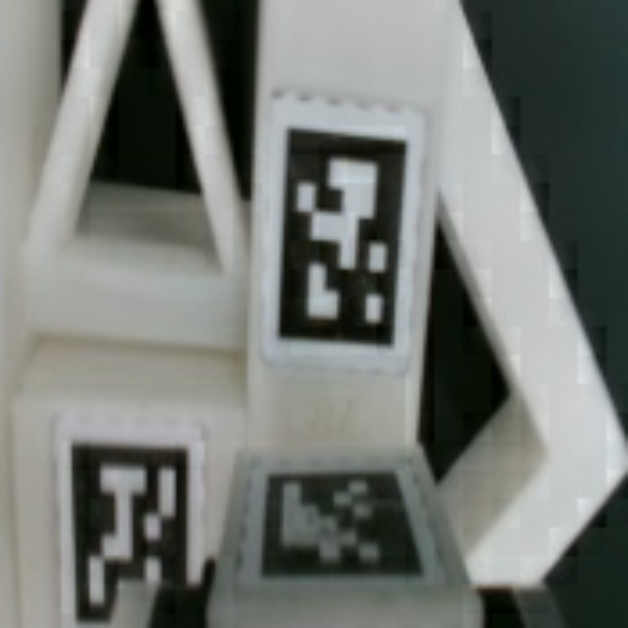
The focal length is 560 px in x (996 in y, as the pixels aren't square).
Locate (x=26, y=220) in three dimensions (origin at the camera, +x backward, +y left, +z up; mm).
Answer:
(-95, 49, 9)

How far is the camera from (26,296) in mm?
95

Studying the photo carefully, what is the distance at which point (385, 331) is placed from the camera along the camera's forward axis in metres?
0.09

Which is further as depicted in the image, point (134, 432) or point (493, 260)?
point (493, 260)

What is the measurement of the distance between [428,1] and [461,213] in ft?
0.11

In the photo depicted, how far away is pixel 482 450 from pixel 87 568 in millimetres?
84

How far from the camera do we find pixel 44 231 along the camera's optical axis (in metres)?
0.10

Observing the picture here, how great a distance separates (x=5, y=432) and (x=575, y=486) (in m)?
0.11

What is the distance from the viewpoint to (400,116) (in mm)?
88

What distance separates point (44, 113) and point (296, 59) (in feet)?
0.16

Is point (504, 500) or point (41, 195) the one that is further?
point (504, 500)

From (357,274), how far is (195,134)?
30 millimetres

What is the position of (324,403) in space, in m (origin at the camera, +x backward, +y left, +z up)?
(-0.094, -0.002, -0.008)

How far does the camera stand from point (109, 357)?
0.10m

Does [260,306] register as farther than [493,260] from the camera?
No

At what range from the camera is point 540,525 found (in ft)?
0.39

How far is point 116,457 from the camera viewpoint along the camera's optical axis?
0.306 ft

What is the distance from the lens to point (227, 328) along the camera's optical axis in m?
0.10

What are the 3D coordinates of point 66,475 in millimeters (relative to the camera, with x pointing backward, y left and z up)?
(-93, 41, -15)

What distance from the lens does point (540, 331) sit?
11.9cm
